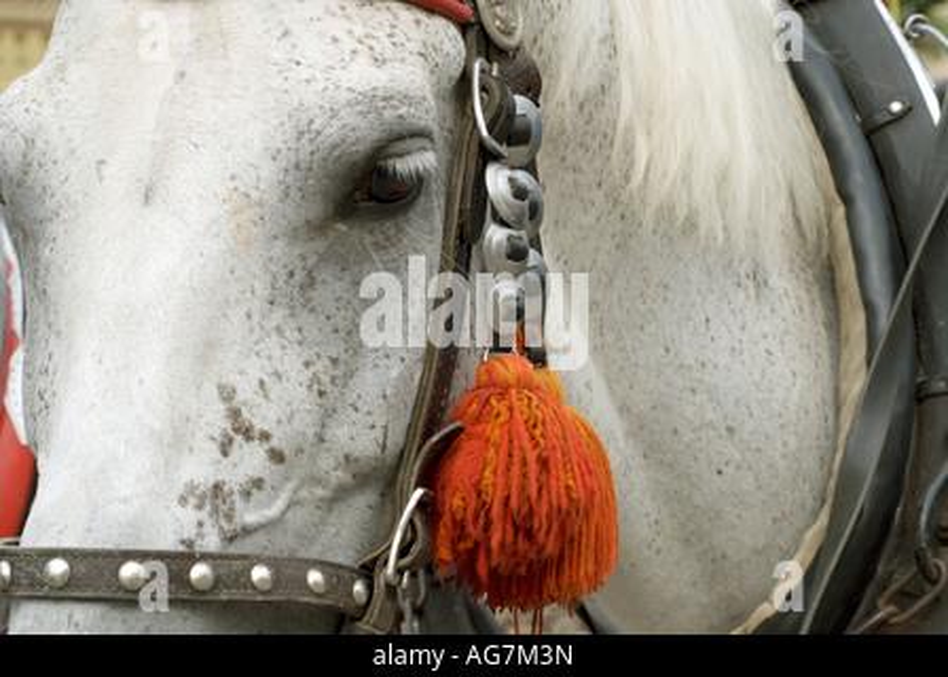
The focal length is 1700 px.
The z-distance from the camera to the orange tassel at column 525, row 493 is 86.8 centimeters.
The estimated depth of the metal ring at column 400, row 534 from the camera is 85.7 centimeters.
Along the camera's viewing axis, pixel column 339, row 195 is 82.9 centimeters out.
The Euclidean distance from the metal ring at column 400, row 534 to the orange tassel at column 525, row 493 measures 6.7 centimeters.
A string stretched from pixel column 699, row 89 to pixel column 343, row 276 would measure 29.8 centimeters.
The z-distance from the camera to pixel column 286, row 430 is 81.1 centimeters.
Along the optical axis, pixel column 699, row 89 is offset behind pixel column 343, row 276 by 18.8 centimeters.
As the crow flies, pixel column 286, row 430 to pixel column 339, row 195 is 11.7 centimeters.
